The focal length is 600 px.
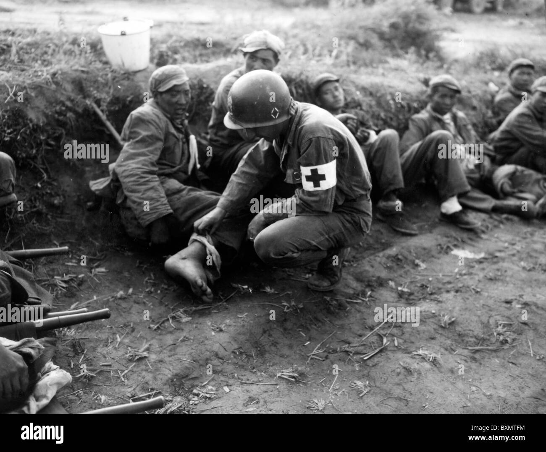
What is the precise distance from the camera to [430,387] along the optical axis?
3887mm

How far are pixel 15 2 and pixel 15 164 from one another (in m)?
3.63

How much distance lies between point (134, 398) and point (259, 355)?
3.01 feet

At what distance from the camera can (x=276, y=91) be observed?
162 inches

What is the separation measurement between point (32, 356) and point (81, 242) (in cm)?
220

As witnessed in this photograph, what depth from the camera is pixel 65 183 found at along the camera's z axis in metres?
5.50

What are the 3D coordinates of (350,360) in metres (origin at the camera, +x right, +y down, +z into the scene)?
(0.54, 0.94, 4.20)

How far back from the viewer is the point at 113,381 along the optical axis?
12.5 ft

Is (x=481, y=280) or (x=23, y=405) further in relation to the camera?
(x=481, y=280)

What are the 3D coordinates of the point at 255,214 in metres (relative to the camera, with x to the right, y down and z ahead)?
(-0.14, -0.10, 5.00)

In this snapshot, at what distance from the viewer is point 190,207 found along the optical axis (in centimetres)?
502

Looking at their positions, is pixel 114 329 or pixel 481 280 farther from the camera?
pixel 481 280

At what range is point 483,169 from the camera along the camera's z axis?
24.0 feet

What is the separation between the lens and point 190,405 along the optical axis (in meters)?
3.63

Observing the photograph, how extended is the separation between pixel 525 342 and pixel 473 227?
2.07 metres

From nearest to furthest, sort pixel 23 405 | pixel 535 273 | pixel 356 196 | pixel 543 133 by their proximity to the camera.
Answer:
pixel 23 405 → pixel 356 196 → pixel 535 273 → pixel 543 133

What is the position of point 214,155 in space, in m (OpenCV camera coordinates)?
(-0.55, -0.66, 5.69)

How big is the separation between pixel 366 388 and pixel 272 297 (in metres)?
1.17

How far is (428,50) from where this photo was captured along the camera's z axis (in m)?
9.30

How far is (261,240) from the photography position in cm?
445

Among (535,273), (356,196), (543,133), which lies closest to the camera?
(356,196)

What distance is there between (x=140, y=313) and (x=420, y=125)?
12.5 ft
